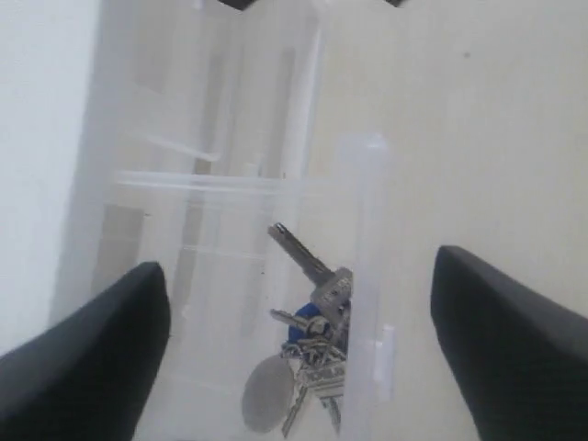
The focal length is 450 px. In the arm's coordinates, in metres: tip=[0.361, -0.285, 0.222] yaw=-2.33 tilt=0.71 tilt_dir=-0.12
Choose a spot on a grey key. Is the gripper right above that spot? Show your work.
Grey key: at (315, 270)
Going straight down, the gripper lands at: (445, 301)
Error right in the picture: about -0.038 m
Error up in the picture: about 0.017 m
Picture right, in the arm's axes = (cos(yaw), sin(yaw)) = (cos(-2.33), sin(-2.33)) = (-0.688, -0.725)
Picture up, in the arm's axes = (-sin(yaw), cos(yaw)) = (0.725, -0.688)
Move = error right * picture right + error up * picture up = -0.038 * (-0.688, -0.725) + 0.017 * (0.725, -0.688) = (0.038, 0.016) m
Target = tip + move = (0.361, -0.285) + (0.038, 0.016) = (0.399, -0.269) m
Distance to move = sqrt(0.038^2 + 0.016^2) = 0.041 m
Lined up (within 0.02 m)? 0.041 >= 0.02, so no
